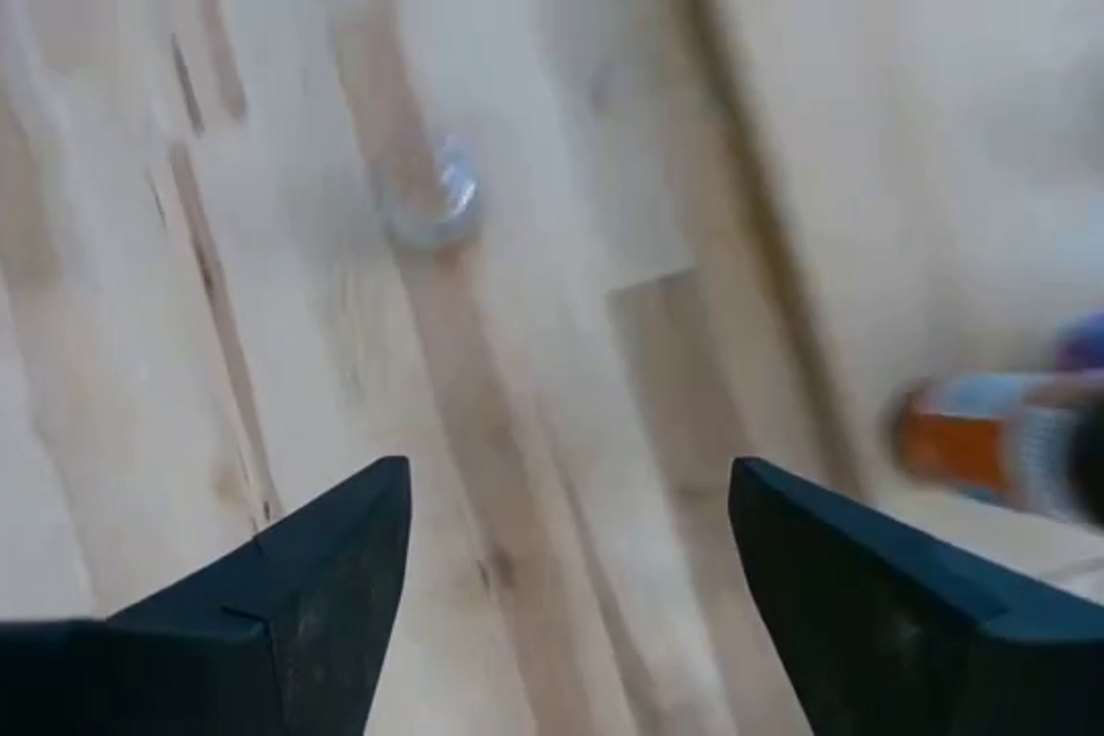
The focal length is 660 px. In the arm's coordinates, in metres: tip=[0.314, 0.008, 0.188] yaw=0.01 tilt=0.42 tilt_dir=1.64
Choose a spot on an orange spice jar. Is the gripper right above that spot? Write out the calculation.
Orange spice jar: at (1037, 438)
Spot straight below the gripper: (546, 437)
Gap right in the picture ≈ 0.133 m
Gap up in the picture ≈ 0.005 m
Picture right, in the arm's axes = (cos(yaw), sin(yaw)) = (cos(0.01), sin(0.01)) = (1.000, 0.010)
Picture up, in the arm's axes = (-sin(yaw), cos(yaw)) = (-0.010, 1.000)
Move = gap right * picture right + gap up * picture up = 0.133 * (1.000, 0.010) + 0.005 * (-0.010, 1.000) = (0.133, 0.006) m
Target = tip + move = (0.314, 0.008) + (0.133, 0.006) = (0.447, 0.014) m
Distance to move = sqrt(0.133^2 + 0.006^2) = 0.133 m
Lined up (within 0.02 m)? 0.133 >= 0.02, so no
